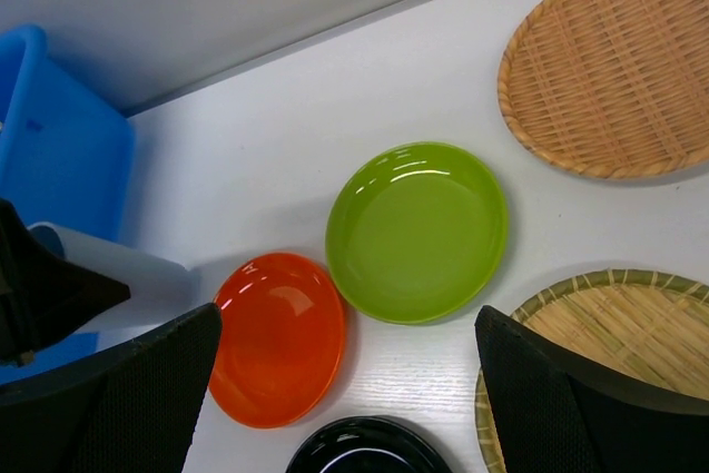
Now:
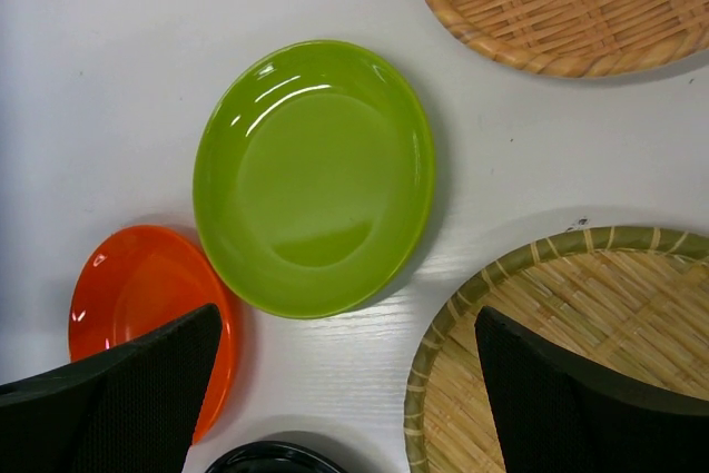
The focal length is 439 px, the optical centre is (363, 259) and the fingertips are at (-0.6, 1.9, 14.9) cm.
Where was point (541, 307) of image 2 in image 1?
[577, 322]
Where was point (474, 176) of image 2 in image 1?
[534, 236]
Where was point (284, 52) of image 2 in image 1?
[403, 148]
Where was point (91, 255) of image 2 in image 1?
[242, 266]
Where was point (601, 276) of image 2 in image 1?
[619, 302]
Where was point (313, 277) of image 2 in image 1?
[411, 296]
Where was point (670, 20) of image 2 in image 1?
[661, 151]
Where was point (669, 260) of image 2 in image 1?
[664, 293]
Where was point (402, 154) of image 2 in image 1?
[484, 219]
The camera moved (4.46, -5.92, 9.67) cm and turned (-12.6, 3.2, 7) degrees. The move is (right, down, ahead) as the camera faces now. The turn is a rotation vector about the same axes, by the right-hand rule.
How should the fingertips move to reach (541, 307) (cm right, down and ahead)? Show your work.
Match in image 1: (577, 322)
Lens distortion: small
Without the rotation = (577, 322) rotated by (12.6, -3.2, -7) degrees = (547, 200)
Shift in y = 200 - 307 = -107 px
Pixels from centre = 200 - 259 = -59 px
Depth = (focal length * move down - pixels from centre * move ahead) / shift = (439 * (-5.92) - (-59) * 9.67) / (-107) = (-2598.88 - (-570.53)) / (-107) = -2028.35 / (-107) = 19.0 cm
Right of the camera = (x - centre x) * depth / focal length = (541 - 363) * 19.0 / 439 = 7.7 cm
Down from the camera = (y - centre y) * depth / focal length = (307 - 259) * 19.0 / 439 = 2.1 cm
Offset = (right, down, depth) - fingertips = (7.7, 2.1, 19.0) - (-0.6, 1.9, 14.9) = (8.3, 0.2, 4.1) cm
If I closed now, would that point be between the fingertips? no
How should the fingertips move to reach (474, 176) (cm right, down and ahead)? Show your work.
Match in image 1: (534, 236)
Lens distortion: small
Without the rotation = (534, 236) rotated by (12.6, -3.2, -7) degrees = (503, 118)
Shift in y = 118 - 176 = -58 px
Pixels from centre = 118 - 259 = -141 px
Depth = (focal length * move down - pixels from centre * move ahead) / shift = (439 * (-5.92) - (-141) * 9.67) / (-58) = (-2598.88 - (-1363.47)) / (-58) = -1235.41 / (-58) = 21.3 cm
Right of the camera = (x - centre x) * depth / focal length = (474 - 363) * 21.3 / 439 = 5.4 cm
Down from the camera = (y - centre y) * depth / focal length = (176 - 259) * 21.3 / 439 = -4.0 cm
Offset = (right, down, depth) - fingertips = (5.4, -4.0, 21.3) - (-0.6, 1.9, 14.9) = (6.0, -5.9, 6.4) cm
If I closed now, would that point be between the fingertips? no
